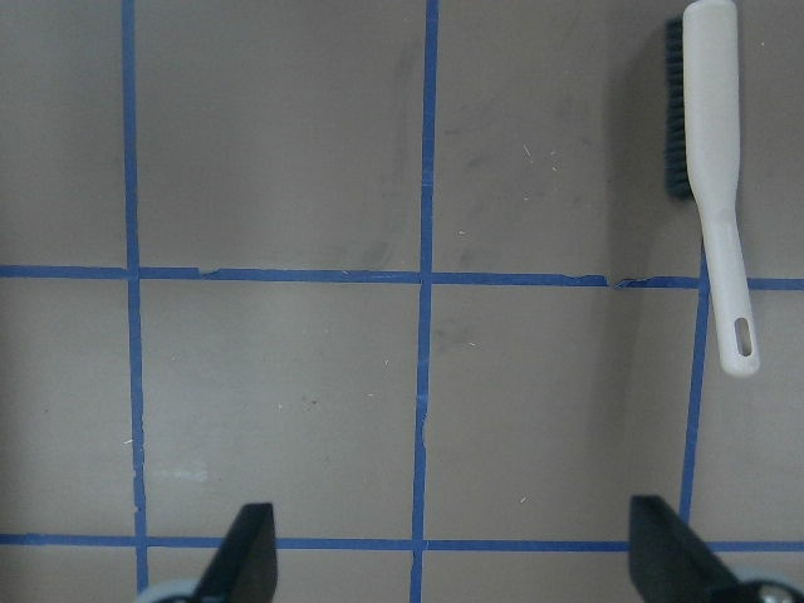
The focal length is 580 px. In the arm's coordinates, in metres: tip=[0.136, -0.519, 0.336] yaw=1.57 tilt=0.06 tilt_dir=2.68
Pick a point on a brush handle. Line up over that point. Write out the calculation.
Brush handle: at (738, 351)
Spot straight below the gripper: (412, 350)
Offset right in the image ≈ 0.226 m
Offset up in the image ≈ 0.005 m
Image right, in the arm's axes = (cos(yaw), sin(yaw)) = (cos(1.57), sin(1.57)) = (0.001, 1.000)
Image up, in the arm's axes = (-sin(yaw), cos(yaw)) = (-1.000, 0.001)
Move = offset right * image right + offset up * image up = 0.226 * (0.001, 1.000) + 0.005 * (-1.000, 0.001) = (-0.005, 0.226) m
Goal = tip + move = (0.136, -0.519) + (-0.005, 0.226) = (0.131, -0.293) m
Distance to move = sqrt((-0.005)^2 + 0.226^2) = 0.226 m
Lined up before moving (within 0.02 m)? 0.226 >= 0.02, so no
